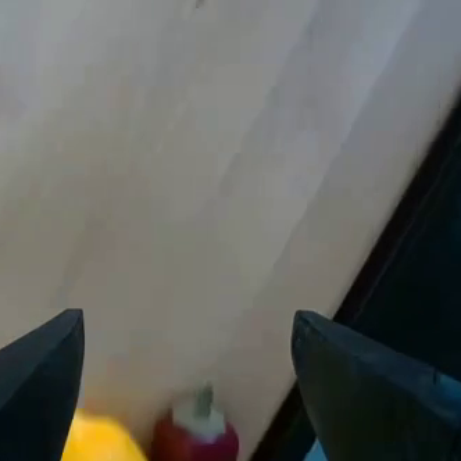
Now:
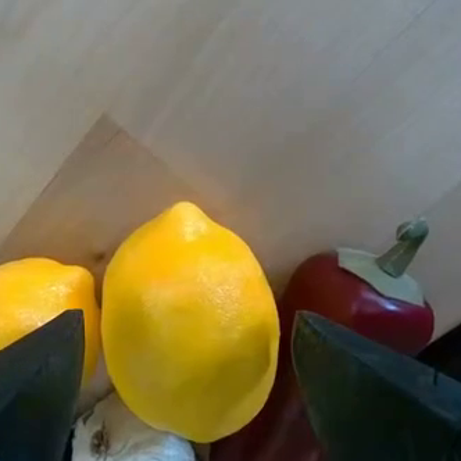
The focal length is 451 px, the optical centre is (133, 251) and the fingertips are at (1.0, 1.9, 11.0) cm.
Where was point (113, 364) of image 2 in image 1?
out of view
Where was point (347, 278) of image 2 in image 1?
[178, 431]
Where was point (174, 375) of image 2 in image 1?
out of view
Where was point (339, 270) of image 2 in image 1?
[173, 427]
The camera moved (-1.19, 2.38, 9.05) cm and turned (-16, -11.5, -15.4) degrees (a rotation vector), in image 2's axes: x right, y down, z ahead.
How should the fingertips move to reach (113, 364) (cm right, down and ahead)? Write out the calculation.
Same point in image 1: out of view, so can't triangulate
Estimated depth ≈ 13.4 cm
Right of the camera = (x − centre x) × depth ÷ focal length = (113 − 133) × 13.4 ÷ 451 = -0.6 cm
Down from the camera = (y − centre y) × depth ÷ focal length = (364 − 251) × 13.4 ÷ 451 = 3.4 cm
From the fingertips = (right, down, depth) − fingertips = (-0.6, 3.4, 13.4) − (1.0, 1.9, 11.0) = (-1.6, 1.5, 2.4) cm
Would closing now pinch that exact spot? no
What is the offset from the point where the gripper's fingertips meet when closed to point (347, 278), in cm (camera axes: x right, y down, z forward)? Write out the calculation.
Same point in image 1: (178, 431)
Lens distortion: small
With the camera's turn undone = (178, 431) rotated by (16, 11.5, 15.4) degrees = (233, 318)
Shift in x = 233 − 347 = -114 px
Pixels from centre = 233 − 133 = 100 px
Depth = (focal length × move right − pixels from centre × move ahead) ÷ shift = (451 × (-1.19) − 100 × 9.05) ÷ (-114) = (-536.69 − 905) ÷ (-114) = -1441.69 ÷ (-114) = 12.6 cm
Right of the camera = (x − centre x) × depth ÷ focal length = (347 − 133) × 12.6 ÷ 451 = 6.0 cm
Down from the camera = (y − centre y) × depth ÷ focal length = (278 − 251) × 12.6 ÷ 451 = 0.8 cm
From the fingertips = (right, down, depth) − fingertips = (6.0, 0.8, 12.6) − (1.0, 1.9, 11.0) = (5.0, -1.1, 1.6) cm
Would closing now pinch that exact spot? no
